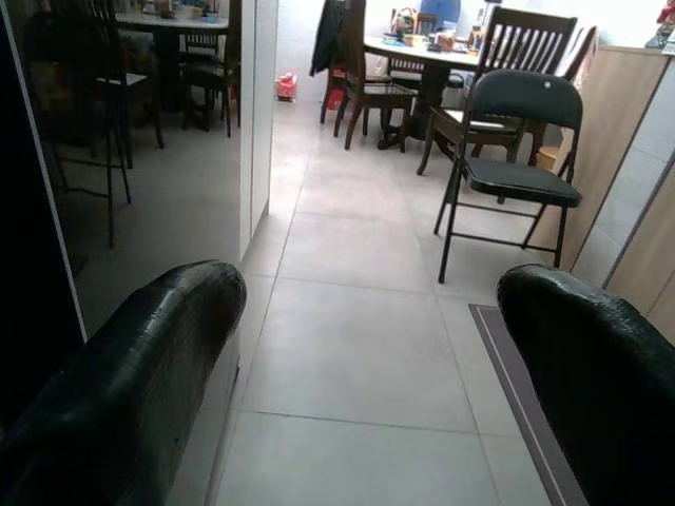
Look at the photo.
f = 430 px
the surface at 259,336 or the surface at 159,332 in front ... The surface at 159,332
direct distance the surface at 496,460–the surface at 57,189 ... 101 centimeters
the surface at 259,336 / the surface at 159,332 distance ... 115 centimeters
the surface at 57,189 vs the surface at 457,374 closest ... The surface at 57,189
depth reading for the surface at 653,383 ... 6 centimeters
